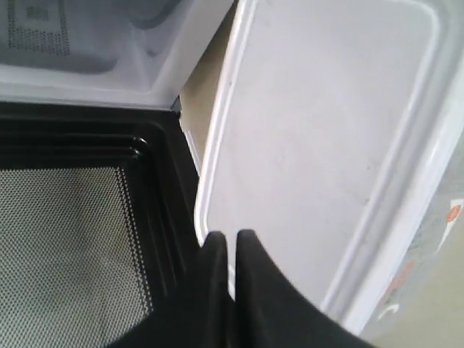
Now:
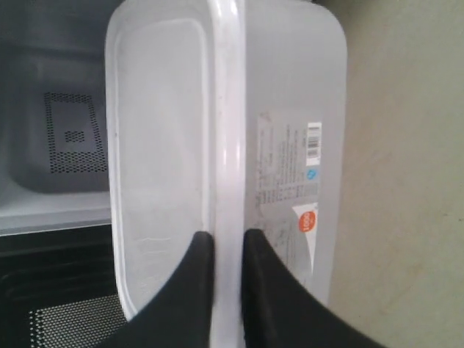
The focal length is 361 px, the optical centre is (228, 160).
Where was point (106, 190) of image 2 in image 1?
[66, 73]
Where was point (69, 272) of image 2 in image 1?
[20, 146]
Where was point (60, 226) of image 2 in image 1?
[14, 101]
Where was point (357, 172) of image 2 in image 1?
hidden
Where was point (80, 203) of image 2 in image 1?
[36, 81]
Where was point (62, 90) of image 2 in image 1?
out of view
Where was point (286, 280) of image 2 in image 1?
on the gripper
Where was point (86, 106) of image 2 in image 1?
out of view
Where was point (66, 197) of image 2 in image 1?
[22, 73]
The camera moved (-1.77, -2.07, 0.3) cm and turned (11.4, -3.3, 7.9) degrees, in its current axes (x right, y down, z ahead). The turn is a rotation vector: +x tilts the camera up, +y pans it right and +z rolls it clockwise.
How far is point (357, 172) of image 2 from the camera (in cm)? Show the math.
Match in image 1: hidden, so can't triangulate
Depth by eye: about 24.8 cm
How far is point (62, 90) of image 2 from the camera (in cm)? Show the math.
Match in image 1: out of view, so can't triangulate
Depth by eye: about 46.7 cm
